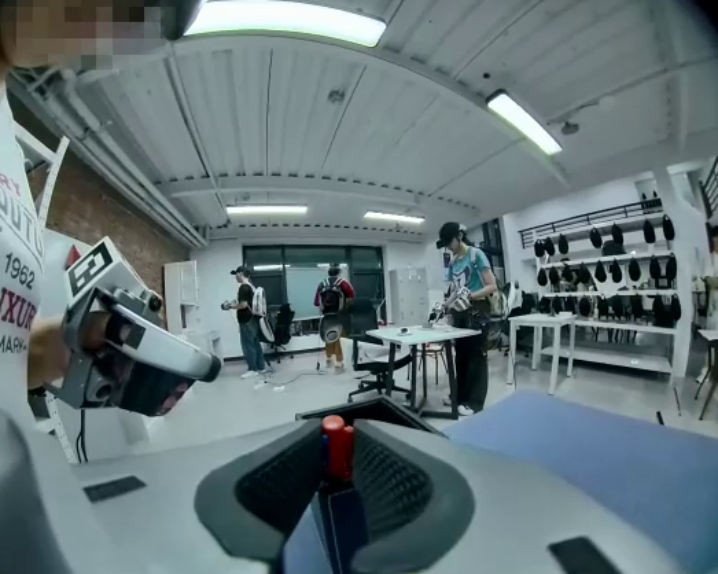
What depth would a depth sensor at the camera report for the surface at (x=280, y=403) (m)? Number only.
1.93
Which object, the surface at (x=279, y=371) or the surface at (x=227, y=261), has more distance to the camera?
surface at (x=227, y=261)
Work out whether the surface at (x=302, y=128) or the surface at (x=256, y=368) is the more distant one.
surface at (x=256, y=368)
